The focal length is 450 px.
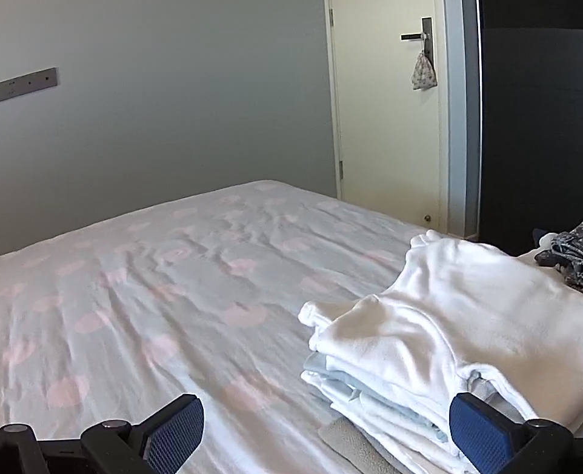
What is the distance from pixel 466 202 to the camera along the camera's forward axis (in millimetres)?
1870

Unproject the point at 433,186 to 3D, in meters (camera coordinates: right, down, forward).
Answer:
(0.643, -0.242, 2.009)

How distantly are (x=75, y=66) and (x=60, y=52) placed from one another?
102 mm

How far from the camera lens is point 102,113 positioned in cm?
187.0

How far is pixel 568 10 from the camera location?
1.276m

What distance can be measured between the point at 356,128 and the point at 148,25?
3.896 ft

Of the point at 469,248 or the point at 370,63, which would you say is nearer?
the point at 469,248

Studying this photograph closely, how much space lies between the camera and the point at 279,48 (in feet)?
7.274

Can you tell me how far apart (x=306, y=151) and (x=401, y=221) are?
1492 millimetres

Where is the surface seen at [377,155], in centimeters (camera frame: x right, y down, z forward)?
(43.4, -42.3, 227.4)

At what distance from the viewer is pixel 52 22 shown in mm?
1646

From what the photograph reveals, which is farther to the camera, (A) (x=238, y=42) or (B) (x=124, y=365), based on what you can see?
(A) (x=238, y=42)

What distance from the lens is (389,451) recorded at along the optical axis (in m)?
0.374

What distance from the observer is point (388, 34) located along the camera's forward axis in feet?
6.484

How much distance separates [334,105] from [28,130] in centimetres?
158.3

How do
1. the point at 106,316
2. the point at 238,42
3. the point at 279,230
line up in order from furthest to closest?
1. the point at 238,42
2. the point at 279,230
3. the point at 106,316

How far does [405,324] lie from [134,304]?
518mm

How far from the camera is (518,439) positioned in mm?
93

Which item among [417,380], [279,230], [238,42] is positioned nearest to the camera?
[417,380]

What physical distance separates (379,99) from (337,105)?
1.084 ft

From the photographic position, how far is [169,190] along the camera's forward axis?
2112 mm

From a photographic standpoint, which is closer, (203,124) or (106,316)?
(106,316)

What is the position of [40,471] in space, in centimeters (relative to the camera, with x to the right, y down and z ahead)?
(-5.0, 4.3, 7.0)
